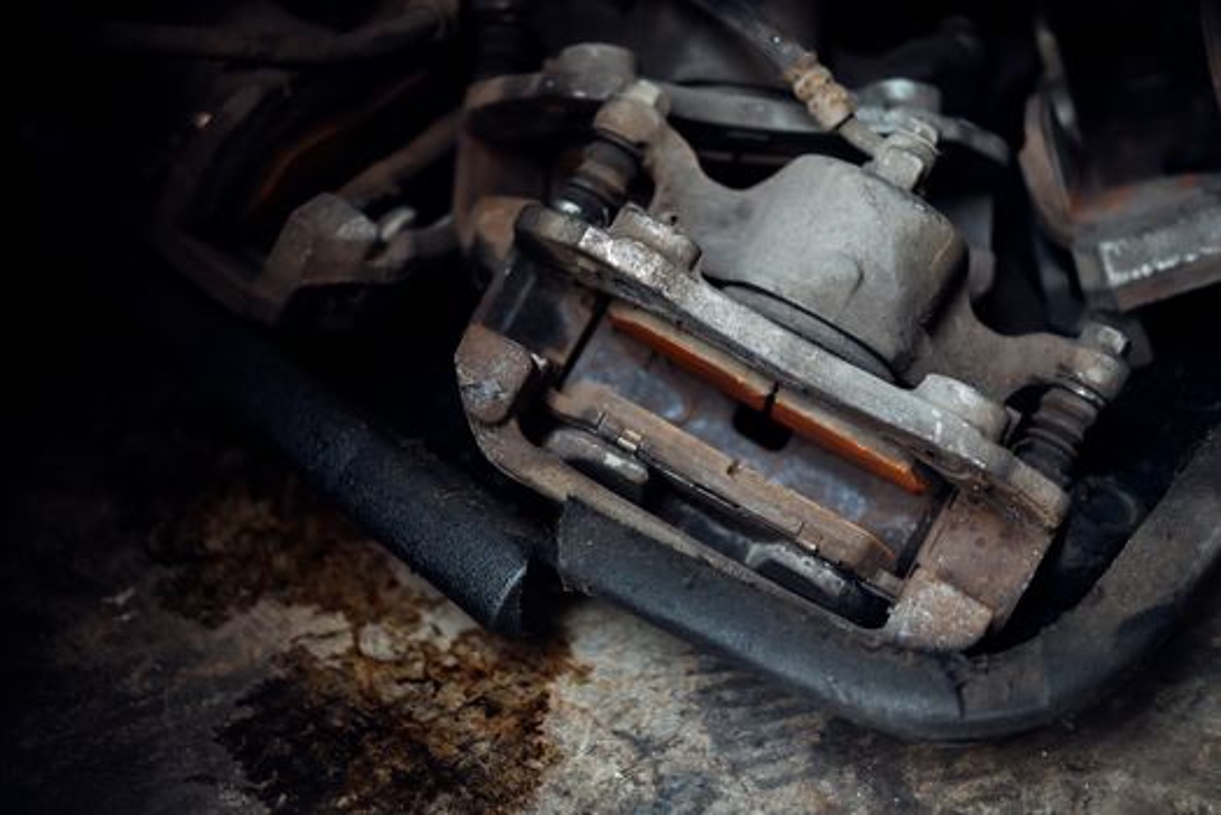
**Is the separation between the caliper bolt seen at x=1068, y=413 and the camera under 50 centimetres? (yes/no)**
No.

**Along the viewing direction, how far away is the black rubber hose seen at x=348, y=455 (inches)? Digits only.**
26.5

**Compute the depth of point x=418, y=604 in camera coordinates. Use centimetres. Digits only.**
69.4

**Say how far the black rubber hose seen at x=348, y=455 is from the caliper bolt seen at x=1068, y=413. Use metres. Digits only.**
0.239

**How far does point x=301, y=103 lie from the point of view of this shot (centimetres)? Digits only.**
71.1

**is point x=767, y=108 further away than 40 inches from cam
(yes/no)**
No.

